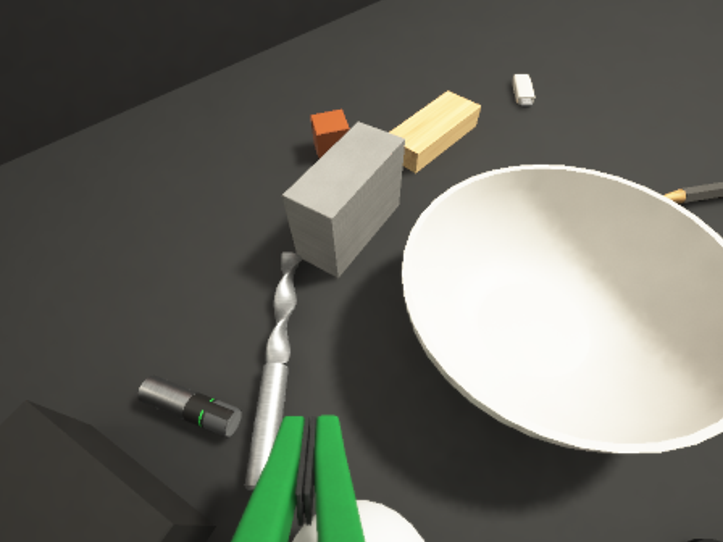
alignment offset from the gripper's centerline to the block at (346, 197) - right: 14mm / up: 70mm
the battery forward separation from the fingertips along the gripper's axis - 40mm
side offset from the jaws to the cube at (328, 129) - right: 4mm
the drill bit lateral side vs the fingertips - left
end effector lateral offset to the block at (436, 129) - right: 79mm
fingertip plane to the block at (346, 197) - 91mm
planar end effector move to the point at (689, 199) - right: 226mm / up: 65mm
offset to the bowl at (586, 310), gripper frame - right: 142mm / up: 14mm / forward: 78mm
